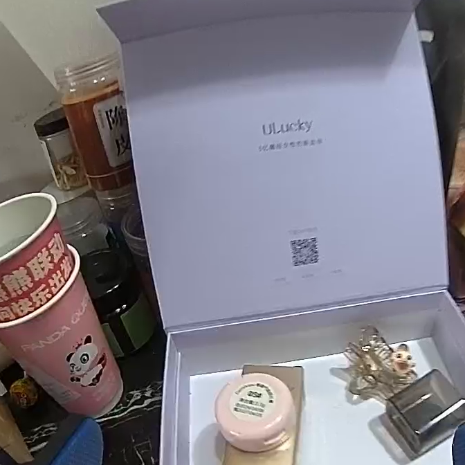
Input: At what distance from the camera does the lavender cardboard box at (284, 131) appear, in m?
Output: approximately 0.283 m
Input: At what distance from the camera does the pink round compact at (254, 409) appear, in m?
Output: approximately 0.253 m
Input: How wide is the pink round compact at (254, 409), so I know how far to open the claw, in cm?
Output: approximately 4.8 cm
